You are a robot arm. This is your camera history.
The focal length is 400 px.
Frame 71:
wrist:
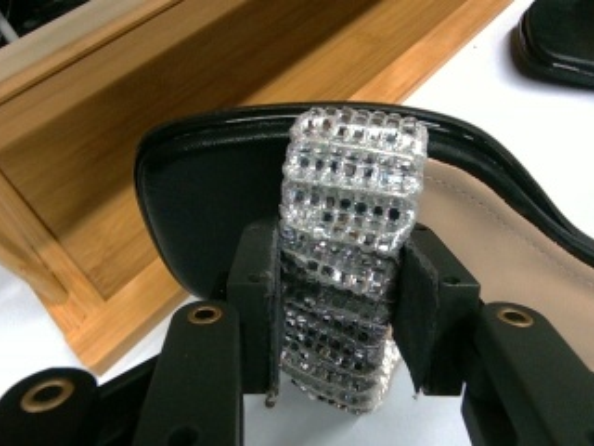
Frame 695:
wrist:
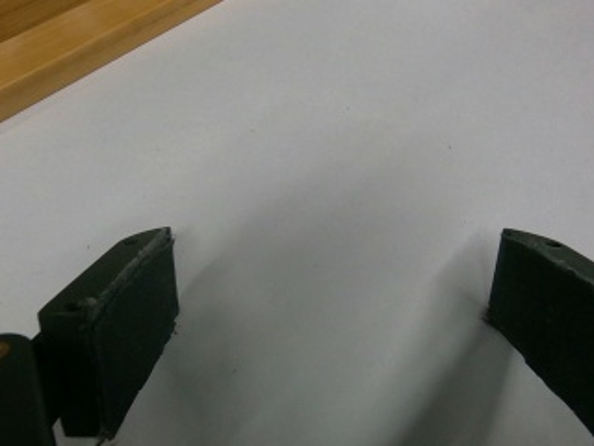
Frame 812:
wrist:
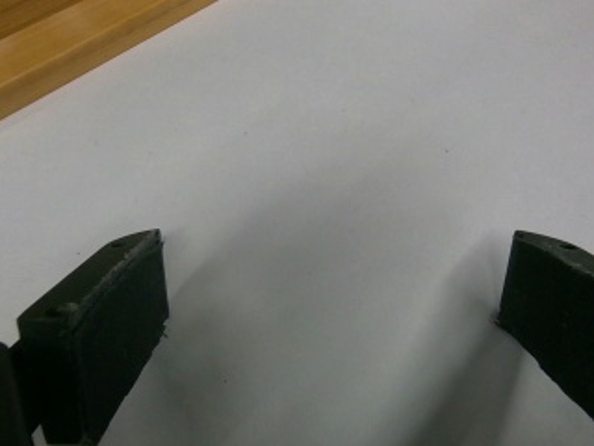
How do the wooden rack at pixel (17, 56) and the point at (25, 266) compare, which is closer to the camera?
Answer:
The point at (25, 266)
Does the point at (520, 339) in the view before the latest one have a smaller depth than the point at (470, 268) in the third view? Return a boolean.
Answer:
True
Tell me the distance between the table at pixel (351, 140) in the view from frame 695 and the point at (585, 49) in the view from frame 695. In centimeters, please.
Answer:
10.2 cm
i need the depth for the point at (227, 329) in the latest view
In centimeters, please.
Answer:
10.4 cm
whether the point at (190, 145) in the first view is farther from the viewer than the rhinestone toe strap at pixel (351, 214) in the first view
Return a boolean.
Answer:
True
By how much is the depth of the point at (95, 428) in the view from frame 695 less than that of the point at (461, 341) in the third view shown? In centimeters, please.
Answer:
3.9 cm
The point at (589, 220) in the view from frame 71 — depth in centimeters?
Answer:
18.2 cm
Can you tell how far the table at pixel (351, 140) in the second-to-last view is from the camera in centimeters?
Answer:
13.1 cm
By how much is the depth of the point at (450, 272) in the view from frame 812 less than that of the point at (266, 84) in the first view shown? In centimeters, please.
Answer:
14.3 cm
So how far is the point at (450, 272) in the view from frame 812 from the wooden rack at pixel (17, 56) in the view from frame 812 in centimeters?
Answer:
15.0 cm
